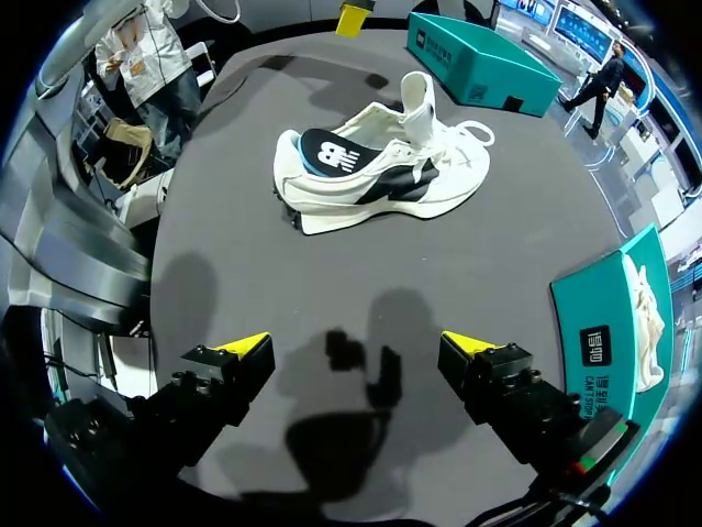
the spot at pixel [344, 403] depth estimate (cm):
22.8
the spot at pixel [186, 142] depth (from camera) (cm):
37.6
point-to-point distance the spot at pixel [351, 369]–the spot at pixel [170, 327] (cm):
26.5
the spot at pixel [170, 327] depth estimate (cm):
25.7
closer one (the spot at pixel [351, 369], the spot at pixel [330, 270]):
spot at pixel [351, 369]
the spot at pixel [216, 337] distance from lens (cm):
25.4
